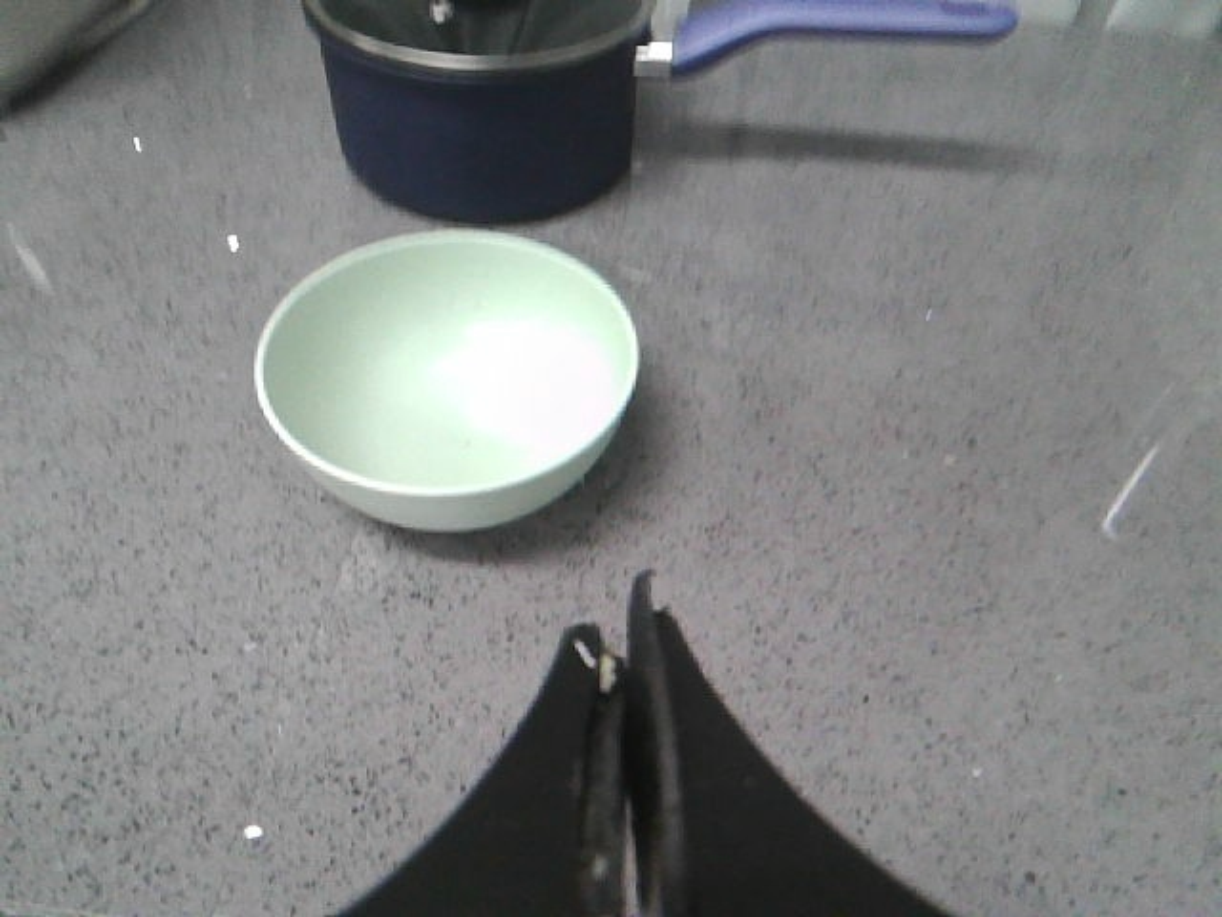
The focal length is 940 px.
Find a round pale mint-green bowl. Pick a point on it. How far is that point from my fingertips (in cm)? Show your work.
Where the fingertips would meet: at (628, 694), depth ≈ 11.7 cm
Round pale mint-green bowl: at (449, 375), depth ≈ 39.7 cm
Ahead = object depth − fingertip depth = 39.7 − 11.7 = 28.0 cm
Right of the fingertips ≈ -6.9 cm
Down from the fingertips ≈ -5.8 cm
Total distance = √(ahead² + right² + down²) = √(28.0² + (-6.9)² + (-5.8)²) = 29.4 cm
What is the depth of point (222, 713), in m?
0.30
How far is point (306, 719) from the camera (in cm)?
30.1
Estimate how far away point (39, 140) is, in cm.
50.5
